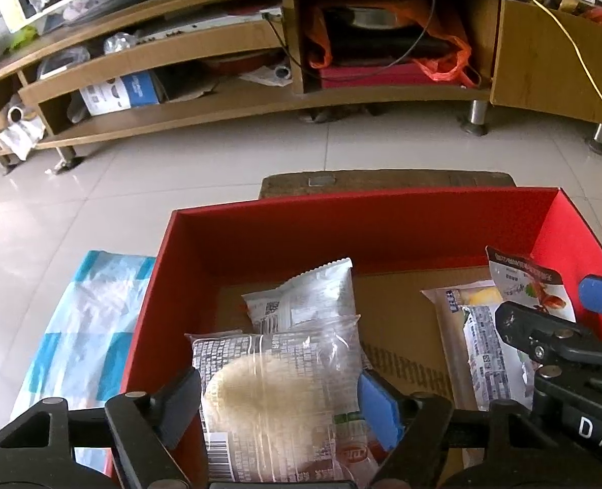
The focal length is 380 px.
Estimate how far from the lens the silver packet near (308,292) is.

around 0.218 m

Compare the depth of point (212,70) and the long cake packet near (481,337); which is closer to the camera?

the long cake packet near (481,337)

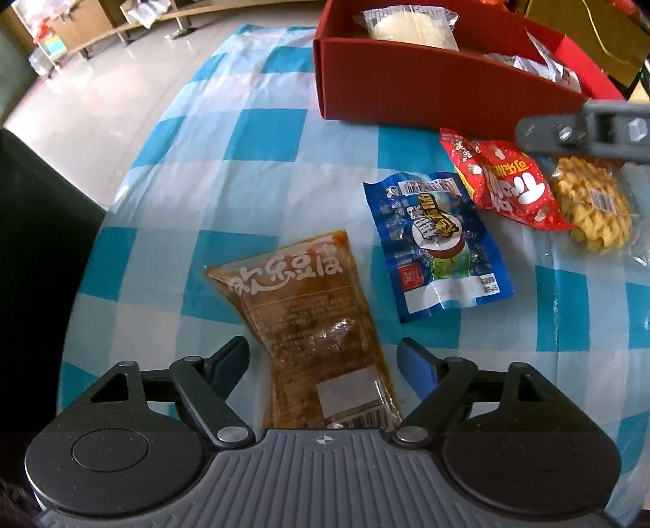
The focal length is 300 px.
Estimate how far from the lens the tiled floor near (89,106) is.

around 0.723 m

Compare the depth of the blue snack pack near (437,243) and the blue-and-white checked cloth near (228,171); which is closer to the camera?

the blue snack pack

